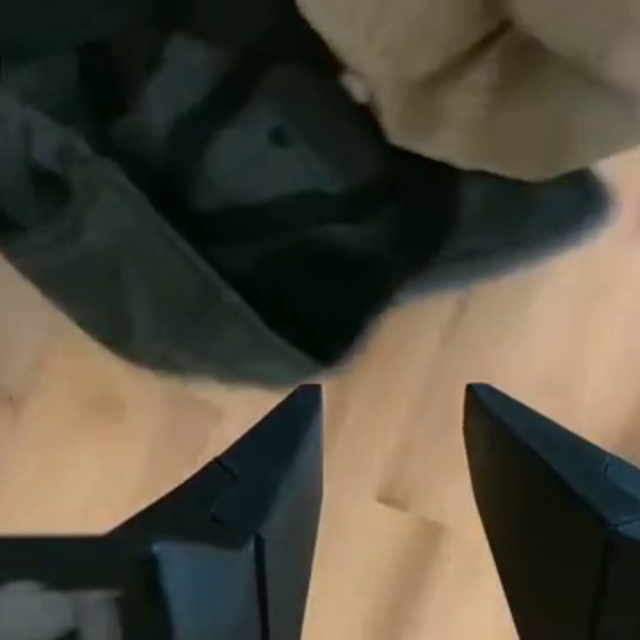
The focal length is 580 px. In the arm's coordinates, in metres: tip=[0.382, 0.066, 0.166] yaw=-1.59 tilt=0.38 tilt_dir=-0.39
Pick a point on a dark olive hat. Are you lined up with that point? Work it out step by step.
Dark olive hat: pixel (196, 198)
Going straight down, the gripper lands at: (328, 361)
Offset right in the image ≈ -0.059 m
Offset up in the image ≈ 0.073 m
Image right, in the arm's axes = (cos(yaw), sin(yaw)) = (cos(-1.59), sin(-1.59)) = (-0.019, -1.000)
Image up, in the arm's axes = (-sin(yaw), cos(yaw)) = (1.000, -0.019)
Move = offset right × image right + offset up × image up = -0.059 × (-0.019, -1.000) + 0.073 × (1.000, -0.019) = (0.074, 0.058) m
Target = tip + move = (0.382, 0.066) + (0.074, 0.058) = (0.456, 0.124) m
Distance to move = √(0.074² + 0.058²) = 0.094 m
Lined up (within 0.02 m)? 0.094 ≥ 0.02, so no
